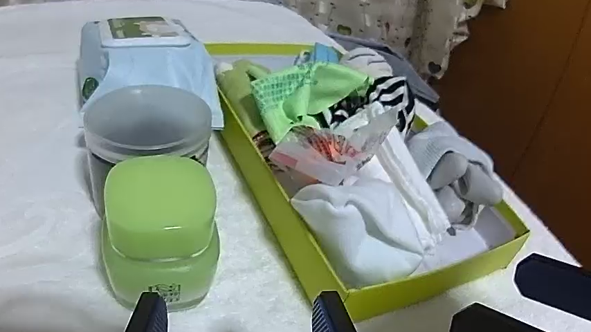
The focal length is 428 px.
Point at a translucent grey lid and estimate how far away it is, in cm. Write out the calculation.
Position in the image: (147, 128)
Edges: (84, 128), (210, 115)
Span in pixels = √((210 - 84)² + (128 - 115)²) = 127 px
Actual span ≈ 6.7 cm
Depth = focal length × actual span / span in pixels = 428 × 6.7 / 127 = 22.6 cm
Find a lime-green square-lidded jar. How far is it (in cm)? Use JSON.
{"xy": [161, 231], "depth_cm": 16.2}
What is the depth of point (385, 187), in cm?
19.8
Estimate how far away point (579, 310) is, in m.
0.12
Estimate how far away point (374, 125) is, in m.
0.24
